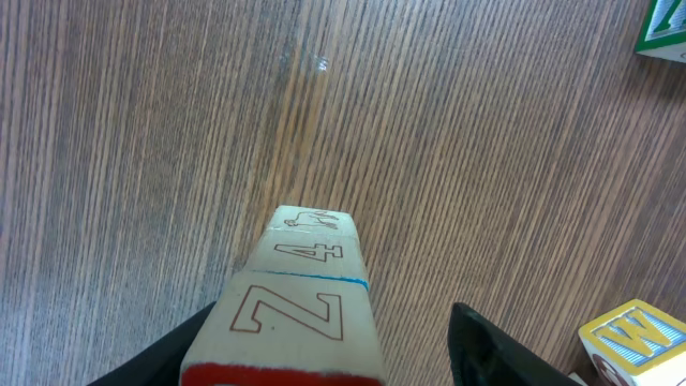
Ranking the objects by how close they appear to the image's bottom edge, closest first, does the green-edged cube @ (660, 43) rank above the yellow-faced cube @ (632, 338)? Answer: no
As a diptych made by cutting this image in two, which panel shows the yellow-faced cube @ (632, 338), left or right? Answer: right
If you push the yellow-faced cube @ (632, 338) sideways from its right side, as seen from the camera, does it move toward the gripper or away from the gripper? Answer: toward the gripper
